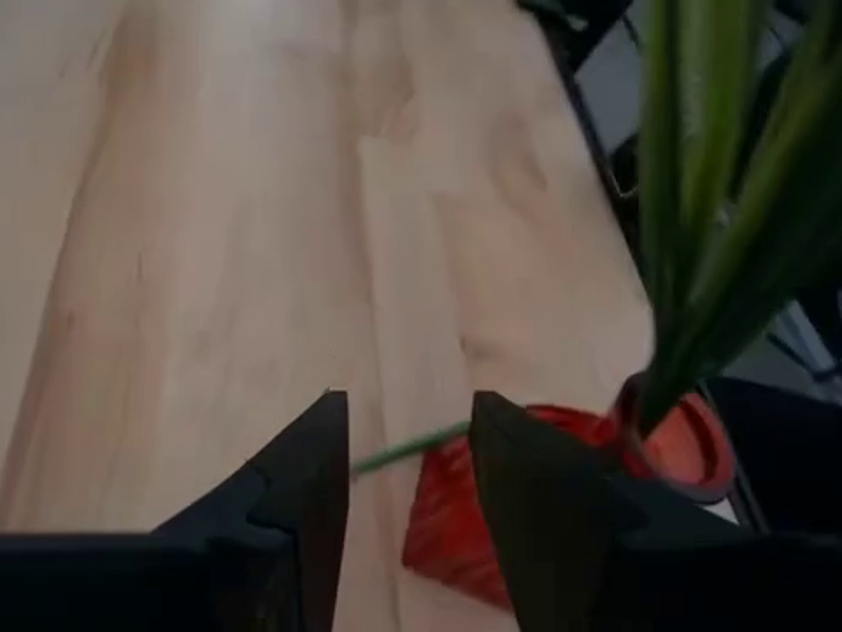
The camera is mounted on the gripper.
To face the red vase at 683,455 head-on, the arm should shift in its camera frame down.
Along the camera's viewing axis, the red vase at 683,455 is 14 cm out.
From the hand's current position, the red vase at 683,455 is to the right.
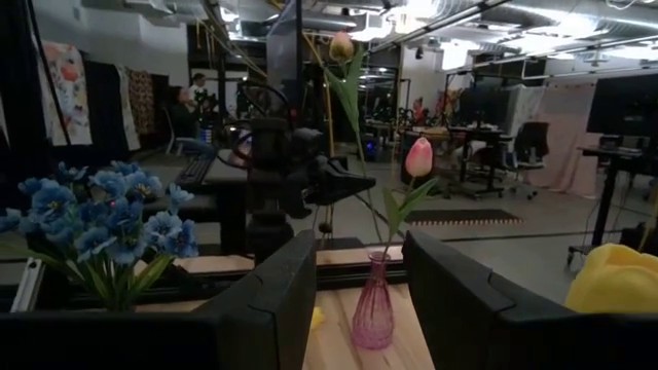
To face the red vase head-on, the arm should shift in its camera frame down.
Along the camera's viewing axis, the bloom at 422,153 is 41 cm out.
From the hand's current position, the red vase is to the right.
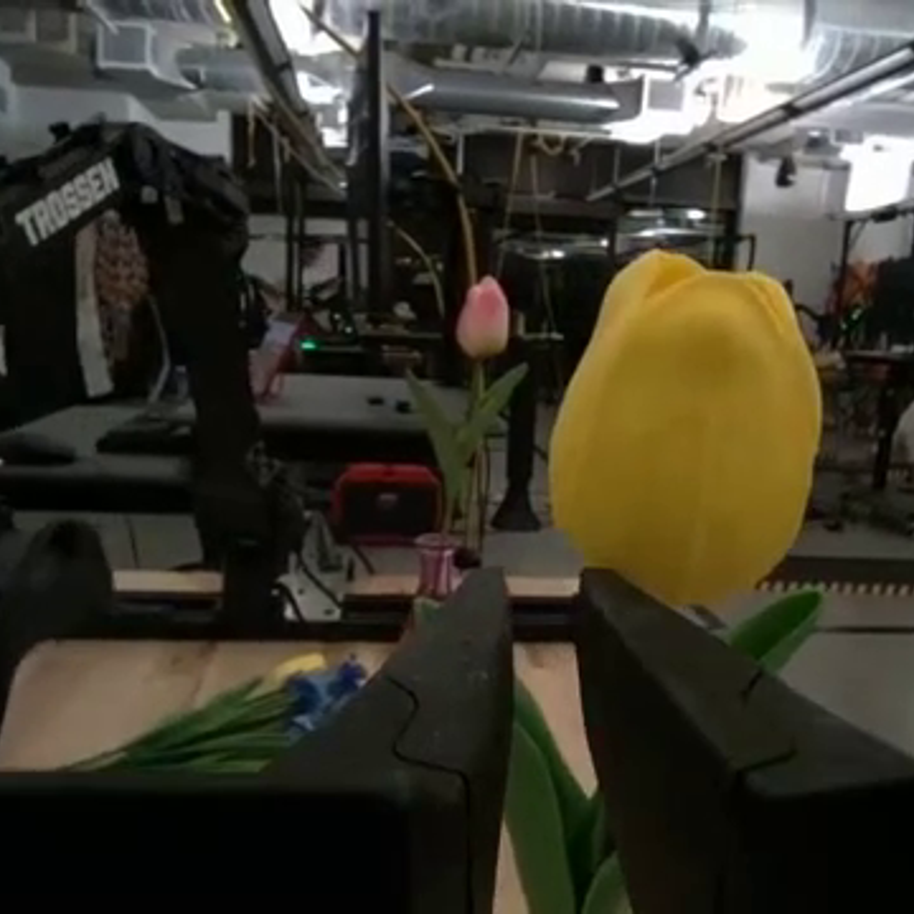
Along the camera's viewing axis, the bloom at 488,318 is 50 cm out.
